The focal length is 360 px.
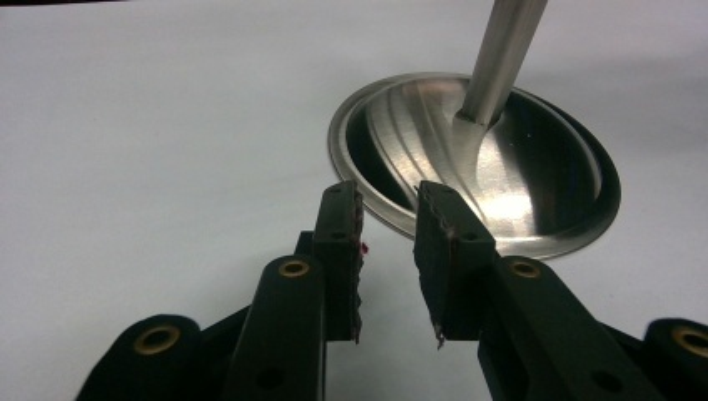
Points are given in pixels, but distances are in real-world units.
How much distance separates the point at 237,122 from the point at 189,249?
0.083 meters

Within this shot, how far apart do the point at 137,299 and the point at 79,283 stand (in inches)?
0.93

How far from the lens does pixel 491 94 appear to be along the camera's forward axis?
0.525 feet

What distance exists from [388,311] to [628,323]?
3.35 inches

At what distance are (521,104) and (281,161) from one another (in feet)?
0.472

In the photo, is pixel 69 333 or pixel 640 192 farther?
pixel 640 192

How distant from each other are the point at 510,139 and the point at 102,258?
0.192 metres

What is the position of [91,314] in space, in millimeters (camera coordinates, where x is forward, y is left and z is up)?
(121, 89, -38)

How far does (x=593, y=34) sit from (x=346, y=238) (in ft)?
1.137

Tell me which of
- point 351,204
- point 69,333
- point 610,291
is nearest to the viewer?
point 351,204

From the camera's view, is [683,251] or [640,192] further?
[640,192]

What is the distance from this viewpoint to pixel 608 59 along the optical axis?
276 millimetres

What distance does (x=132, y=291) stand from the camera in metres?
0.128

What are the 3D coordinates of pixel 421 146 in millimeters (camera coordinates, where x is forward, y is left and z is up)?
(184, -34, 28)

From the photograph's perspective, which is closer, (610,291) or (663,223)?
(610,291)

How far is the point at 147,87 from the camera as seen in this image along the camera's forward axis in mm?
216

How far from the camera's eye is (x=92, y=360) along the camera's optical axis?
0.112 meters

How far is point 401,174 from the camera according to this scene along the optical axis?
0.169 m

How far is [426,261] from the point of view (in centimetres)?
9.0

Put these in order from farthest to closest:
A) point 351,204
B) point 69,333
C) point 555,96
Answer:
point 555,96 → point 69,333 → point 351,204

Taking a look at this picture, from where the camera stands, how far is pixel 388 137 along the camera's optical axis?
18.7 centimetres

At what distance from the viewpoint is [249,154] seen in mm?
180

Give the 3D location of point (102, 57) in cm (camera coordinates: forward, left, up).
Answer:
(23.6, 16.5, 9.4)
